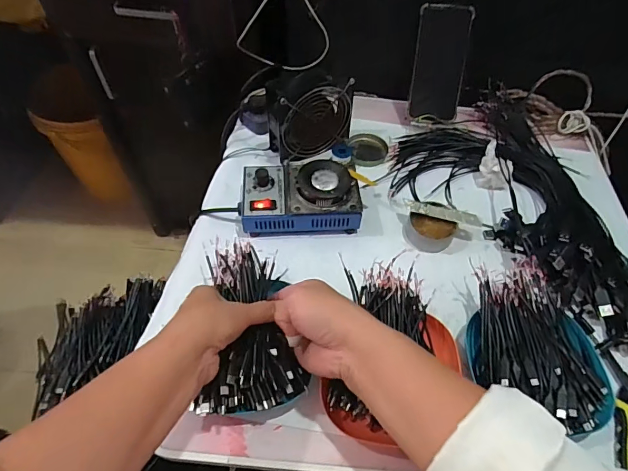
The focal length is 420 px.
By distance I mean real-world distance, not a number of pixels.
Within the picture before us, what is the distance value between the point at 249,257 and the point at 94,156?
0.859 meters

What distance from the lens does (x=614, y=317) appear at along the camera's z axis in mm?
459

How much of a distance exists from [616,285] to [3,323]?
1196 millimetres

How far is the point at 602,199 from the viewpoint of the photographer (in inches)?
23.40

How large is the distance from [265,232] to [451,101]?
0.368m

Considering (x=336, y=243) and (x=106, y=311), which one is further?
(x=106, y=311)

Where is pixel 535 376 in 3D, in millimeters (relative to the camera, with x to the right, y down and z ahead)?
(215, 137, 394)

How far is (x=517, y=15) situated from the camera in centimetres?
87.0

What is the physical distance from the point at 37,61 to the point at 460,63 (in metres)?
0.891

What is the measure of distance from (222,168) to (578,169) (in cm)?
54.4

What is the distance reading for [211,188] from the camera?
0.593m

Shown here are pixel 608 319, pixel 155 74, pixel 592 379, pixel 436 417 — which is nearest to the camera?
pixel 436 417

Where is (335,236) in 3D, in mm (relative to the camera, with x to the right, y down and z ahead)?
(29, 2, 553)

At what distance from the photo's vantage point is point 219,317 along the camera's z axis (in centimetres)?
34.1

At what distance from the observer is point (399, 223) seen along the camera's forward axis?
0.564 meters

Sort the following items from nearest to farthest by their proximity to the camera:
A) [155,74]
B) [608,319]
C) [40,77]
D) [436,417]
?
[436,417] → [608,319] → [155,74] → [40,77]

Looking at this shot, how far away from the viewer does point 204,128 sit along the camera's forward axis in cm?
76.6

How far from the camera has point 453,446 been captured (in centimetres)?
27.4

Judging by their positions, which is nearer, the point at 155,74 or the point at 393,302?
the point at 393,302

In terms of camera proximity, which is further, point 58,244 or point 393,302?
point 58,244

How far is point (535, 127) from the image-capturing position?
0.659 metres

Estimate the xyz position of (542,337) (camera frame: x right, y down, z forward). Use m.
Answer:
(0.241, 0.107, 0.426)

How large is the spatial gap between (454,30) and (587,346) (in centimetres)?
47.3
